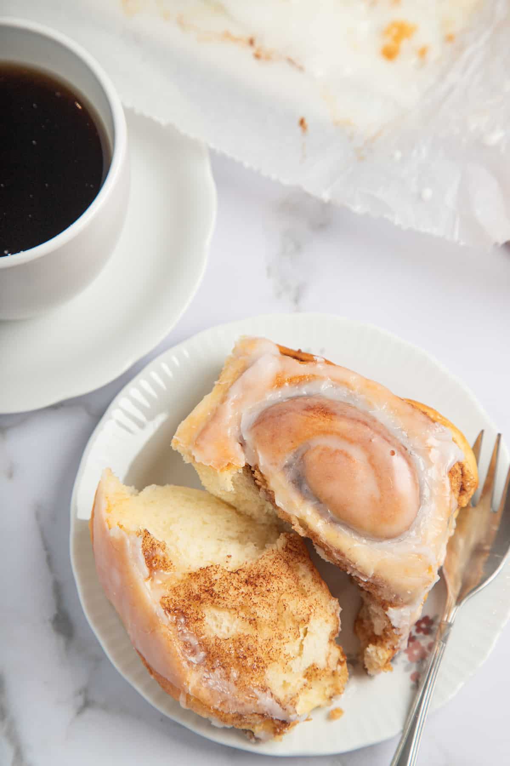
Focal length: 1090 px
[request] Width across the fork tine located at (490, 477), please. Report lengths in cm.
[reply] 0.3 cm.
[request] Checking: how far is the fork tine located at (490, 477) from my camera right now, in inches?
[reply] 15.3 in.
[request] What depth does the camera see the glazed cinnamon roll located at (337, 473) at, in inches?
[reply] 13.7 in.
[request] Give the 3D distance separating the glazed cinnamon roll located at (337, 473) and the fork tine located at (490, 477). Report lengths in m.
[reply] 0.070 m.
